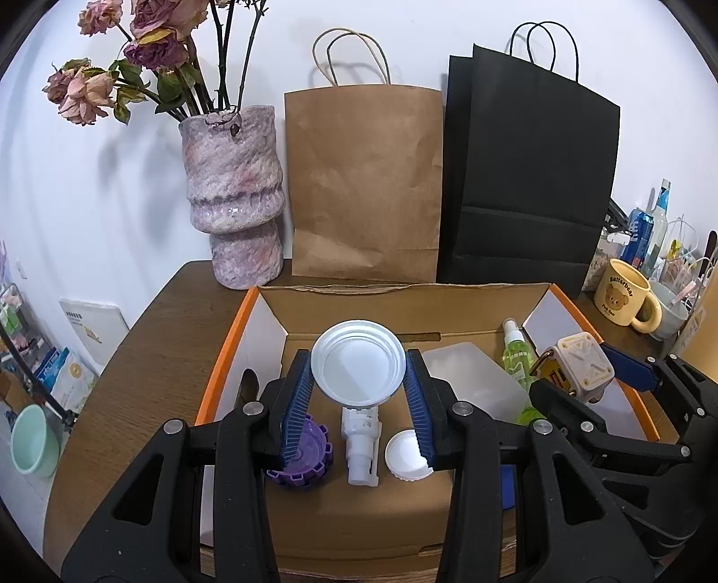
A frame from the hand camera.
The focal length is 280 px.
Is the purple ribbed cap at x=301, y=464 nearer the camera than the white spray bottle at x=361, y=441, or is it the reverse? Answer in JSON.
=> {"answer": "purple ribbed cap"}
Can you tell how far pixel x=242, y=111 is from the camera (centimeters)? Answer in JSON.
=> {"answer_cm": 23.4}
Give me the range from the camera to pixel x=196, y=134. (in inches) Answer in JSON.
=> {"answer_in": 9.1}
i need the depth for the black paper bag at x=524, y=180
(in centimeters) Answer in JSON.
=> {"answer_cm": 27.1}
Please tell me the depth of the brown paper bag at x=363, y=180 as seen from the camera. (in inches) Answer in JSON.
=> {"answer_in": 12.8}
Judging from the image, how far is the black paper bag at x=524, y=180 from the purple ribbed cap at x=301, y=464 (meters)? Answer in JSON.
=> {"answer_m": 0.359}
